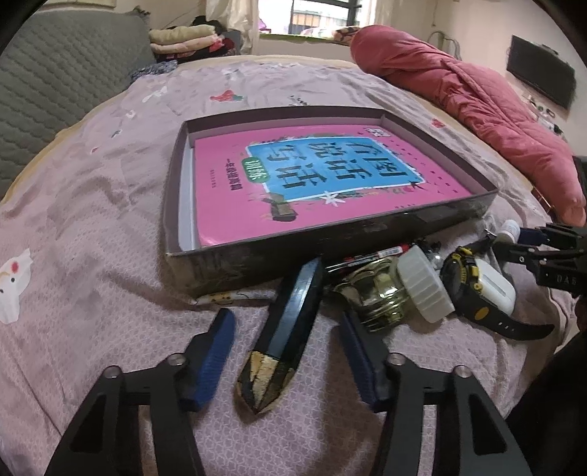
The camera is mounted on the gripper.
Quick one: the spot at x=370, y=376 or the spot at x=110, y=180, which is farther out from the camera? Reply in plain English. Checking the spot at x=110, y=180 against the spot at x=370, y=376, the farther from the camera turns out to be the spot at x=110, y=180.
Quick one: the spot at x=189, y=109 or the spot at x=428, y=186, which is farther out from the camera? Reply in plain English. Checking the spot at x=428, y=186 against the spot at x=189, y=109, the farther from the camera turns out to be the spot at x=189, y=109.
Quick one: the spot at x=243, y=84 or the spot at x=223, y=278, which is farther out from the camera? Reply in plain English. Checking the spot at x=223, y=278 against the spot at x=243, y=84, the farther from the camera turns out to be the spot at x=243, y=84.
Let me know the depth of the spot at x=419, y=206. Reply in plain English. The depth at the spot at x=419, y=206 is 13.6 cm.
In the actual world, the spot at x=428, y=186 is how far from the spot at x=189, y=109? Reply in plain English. Straight-line distance, the spot at x=428, y=186 to the spot at x=189, y=109: 41.3 cm.
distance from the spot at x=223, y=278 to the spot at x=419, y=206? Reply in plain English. Measured in 3D, the distance from the spot at x=223, y=278 to the spot at x=419, y=206 is 12.7 cm.
